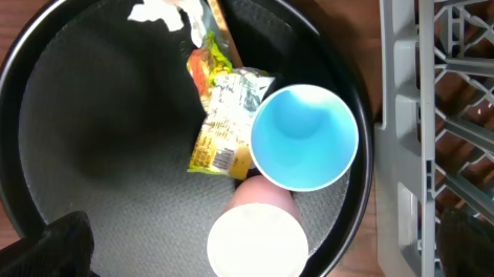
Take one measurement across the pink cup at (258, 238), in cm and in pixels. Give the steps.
True size ≈ 7.4 cm
Edges: (222, 214), (303, 267)
Size in the image = √((303 − 222)² + (267 − 214)²) = 97 px
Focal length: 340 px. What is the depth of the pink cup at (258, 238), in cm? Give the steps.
Depth = focal length × true size ÷ size in the image = 340 × 7.4 ÷ 97 = 25.9 cm
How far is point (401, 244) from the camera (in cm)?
28.2
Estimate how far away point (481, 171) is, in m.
0.323
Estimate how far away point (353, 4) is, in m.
0.301
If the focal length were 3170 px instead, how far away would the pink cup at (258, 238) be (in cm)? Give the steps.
Depth = focal length × true size ÷ size in the image = 3170 × 7.4 ÷ 97 = 241.8 cm
